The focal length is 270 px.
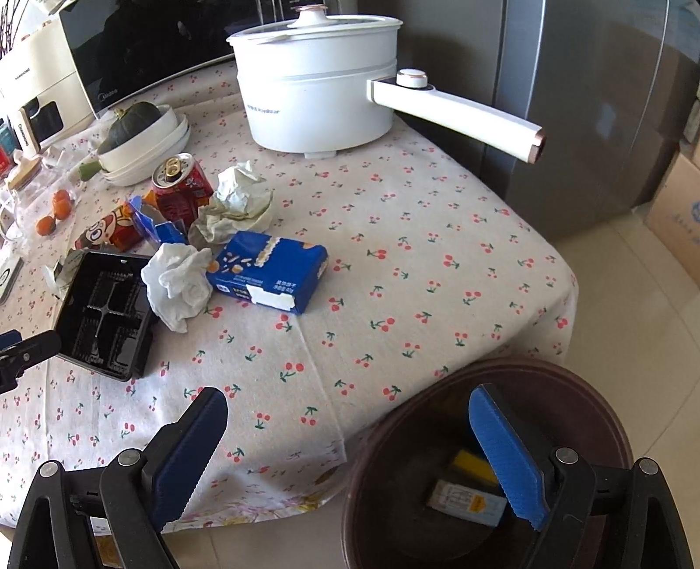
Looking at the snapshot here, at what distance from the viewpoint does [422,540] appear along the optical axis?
1.151 ft

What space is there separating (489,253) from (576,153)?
0.377m

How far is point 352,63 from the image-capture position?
0.294m

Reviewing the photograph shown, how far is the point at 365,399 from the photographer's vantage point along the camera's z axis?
204mm

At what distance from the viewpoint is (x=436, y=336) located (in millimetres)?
230

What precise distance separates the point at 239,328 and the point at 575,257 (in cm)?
75.0

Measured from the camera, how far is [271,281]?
23.9 cm

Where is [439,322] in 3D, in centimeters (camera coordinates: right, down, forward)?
(6.8, 2.2, 23.7)

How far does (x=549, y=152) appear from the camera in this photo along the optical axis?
402mm

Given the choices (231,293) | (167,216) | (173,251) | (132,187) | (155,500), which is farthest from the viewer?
(132,187)

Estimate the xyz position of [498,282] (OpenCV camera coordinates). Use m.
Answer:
(0.128, -0.009, 0.257)

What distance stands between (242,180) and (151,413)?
0.699 feet

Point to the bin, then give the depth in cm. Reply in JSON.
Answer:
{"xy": [393, 437], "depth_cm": 22.8}

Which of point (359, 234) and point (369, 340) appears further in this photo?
point (359, 234)

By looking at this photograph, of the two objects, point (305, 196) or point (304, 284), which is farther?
point (305, 196)

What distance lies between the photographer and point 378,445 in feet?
0.698

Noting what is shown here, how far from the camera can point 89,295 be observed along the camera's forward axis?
0.246 metres

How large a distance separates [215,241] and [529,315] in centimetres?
28.6
